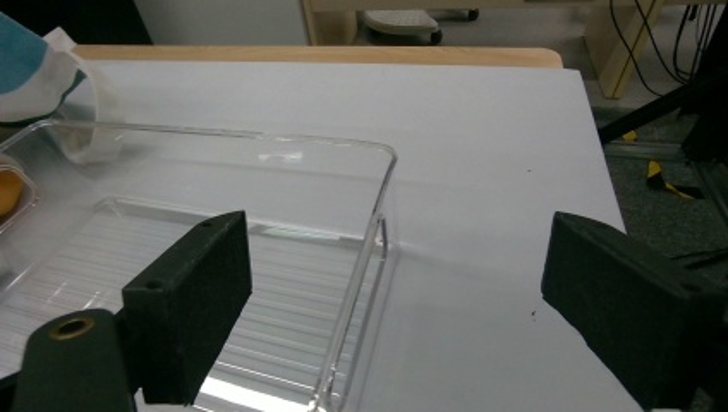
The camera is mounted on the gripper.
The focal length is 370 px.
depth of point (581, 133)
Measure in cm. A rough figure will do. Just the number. 30
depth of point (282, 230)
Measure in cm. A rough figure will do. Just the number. 26
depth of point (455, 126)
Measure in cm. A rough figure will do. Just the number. 33
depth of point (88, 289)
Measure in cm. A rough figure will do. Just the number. 24
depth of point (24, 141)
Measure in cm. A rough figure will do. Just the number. 39
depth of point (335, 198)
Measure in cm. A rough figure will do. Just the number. 28
